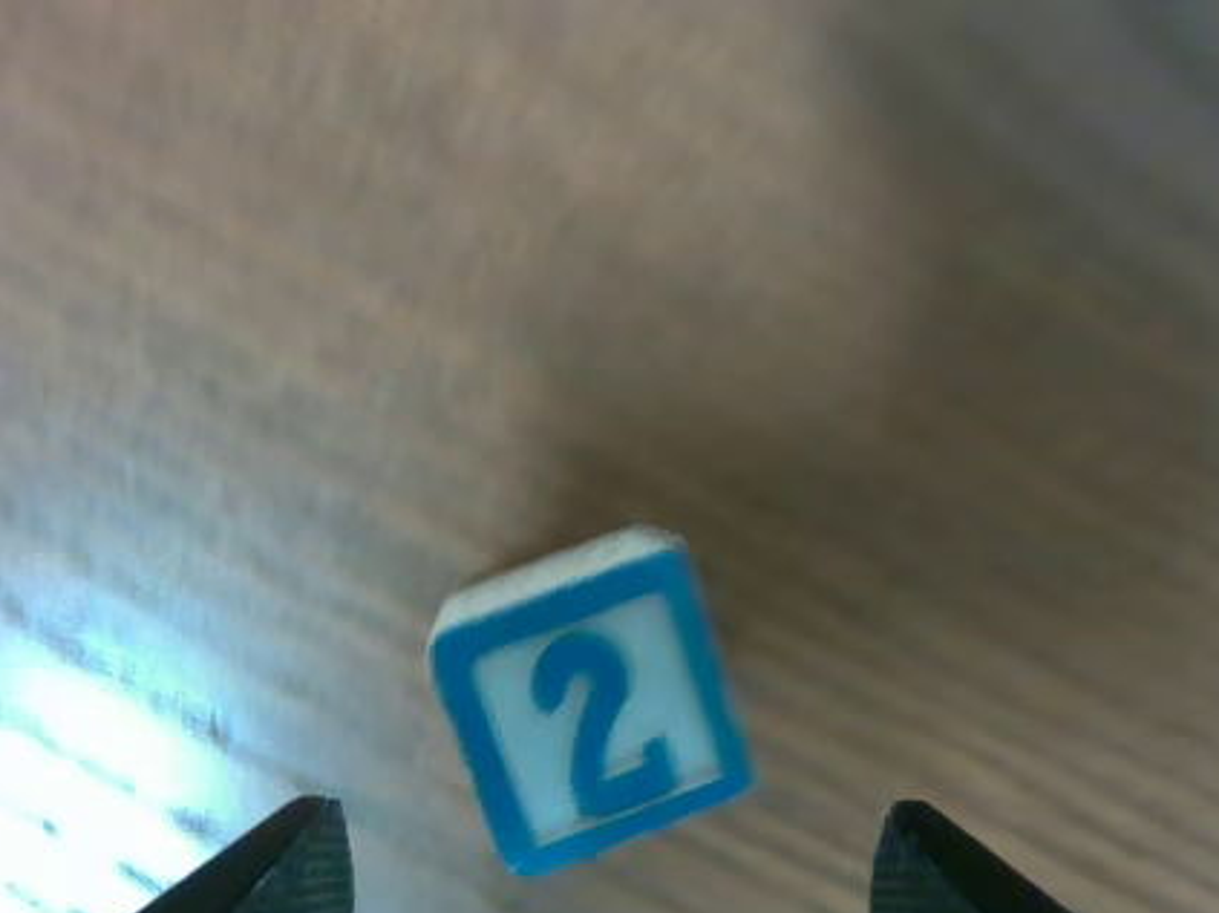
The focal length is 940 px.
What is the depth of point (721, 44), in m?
0.13
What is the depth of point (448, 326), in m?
0.13
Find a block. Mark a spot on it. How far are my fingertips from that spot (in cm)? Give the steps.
Where the fingertips would meet: at (593, 849), depth: about 9.5 cm
Block: at (574, 649), depth: about 9.9 cm
Forward = object depth - fingertip depth = 9.9 - 9.5 = 0.4 cm
Right of the fingertips: about -0.2 cm
Down from the fingertips: about -2.0 cm
Total distance = sqrt(forward^2 + right^2 + down^2) = sqrt(0.4^2 + (-0.2)^2 + (-2.0)^2) = 2.0 cm
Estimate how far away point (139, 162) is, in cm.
12.4
